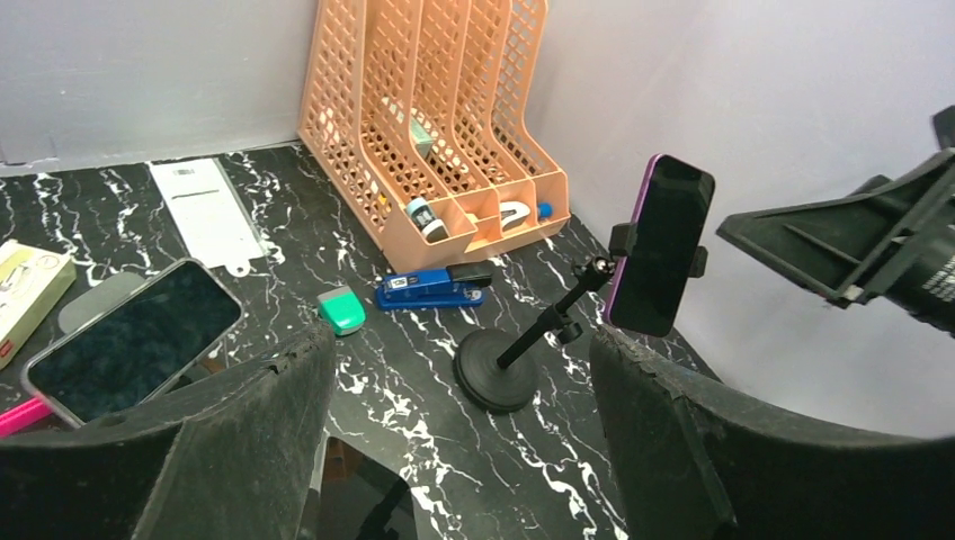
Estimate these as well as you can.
If the picture were gradually cropped from its right side, which of the phone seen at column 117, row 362 or the blue stapler would survive longer?
(A) the phone
(B) the blue stapler
=> A
If the two objects were slid sideways until they lined up along the camera's line of sight, which would be blocked from view, the blue stapler or the phone?
(A) the phone
(B) the blue stapler
=> B
If both were identical tools, which would look larger to this wrist camera, the blue stapler or the phone?
(A) the phone
(B) the blue stapler
=> A
If the picture were rotated 90 degrees to the right, would the blue stapler sit above or below the phone?
(A) above
(B) below
=> B
